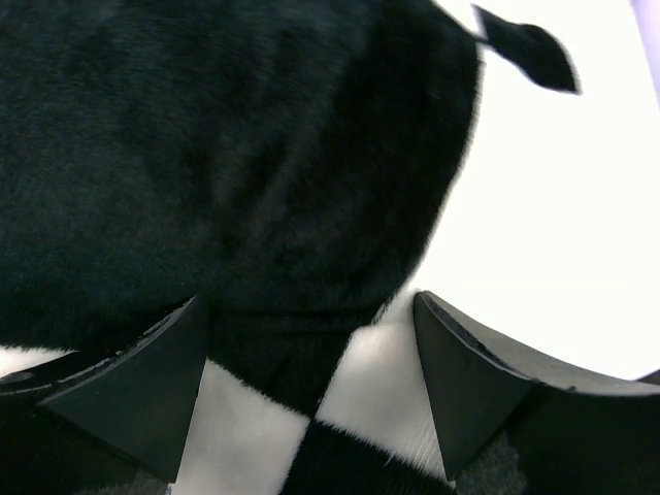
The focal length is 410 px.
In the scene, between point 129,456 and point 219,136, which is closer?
point 129,456

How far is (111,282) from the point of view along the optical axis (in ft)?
0.417

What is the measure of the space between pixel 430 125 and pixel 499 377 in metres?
0.115

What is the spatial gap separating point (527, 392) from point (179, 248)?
10.9 centimetres

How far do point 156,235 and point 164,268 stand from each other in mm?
11

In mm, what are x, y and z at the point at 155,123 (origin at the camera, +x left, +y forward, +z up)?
(59, 139, 44)

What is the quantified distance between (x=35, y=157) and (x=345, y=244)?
0.343 feet

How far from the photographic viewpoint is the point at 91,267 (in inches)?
4.97

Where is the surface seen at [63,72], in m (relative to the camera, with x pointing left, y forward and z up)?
(0.088, 0.134, 0.060)

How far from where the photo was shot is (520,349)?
9.1cm

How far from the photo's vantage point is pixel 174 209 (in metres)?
0.136

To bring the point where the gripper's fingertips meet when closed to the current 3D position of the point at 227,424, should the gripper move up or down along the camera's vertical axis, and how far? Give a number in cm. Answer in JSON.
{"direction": "down", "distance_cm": 3.9}

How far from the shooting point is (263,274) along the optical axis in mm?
139

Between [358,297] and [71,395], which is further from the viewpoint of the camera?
[358,297]

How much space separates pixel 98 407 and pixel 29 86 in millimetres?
112

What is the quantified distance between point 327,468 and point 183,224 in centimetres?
9.6

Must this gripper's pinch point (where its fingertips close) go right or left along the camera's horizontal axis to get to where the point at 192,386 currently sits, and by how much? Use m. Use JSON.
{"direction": "left", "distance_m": 0.037}

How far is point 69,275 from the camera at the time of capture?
4.89 inches

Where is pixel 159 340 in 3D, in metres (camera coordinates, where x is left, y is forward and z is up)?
(0.042, 0.101, -0.022)

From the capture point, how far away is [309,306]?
142mm

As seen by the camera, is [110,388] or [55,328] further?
[55,328]

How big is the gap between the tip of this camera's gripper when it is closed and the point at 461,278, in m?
0.058

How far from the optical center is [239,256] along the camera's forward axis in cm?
13.8

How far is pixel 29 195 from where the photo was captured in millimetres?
124

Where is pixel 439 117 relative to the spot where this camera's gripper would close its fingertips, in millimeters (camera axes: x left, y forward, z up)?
(-51, 16, 72)
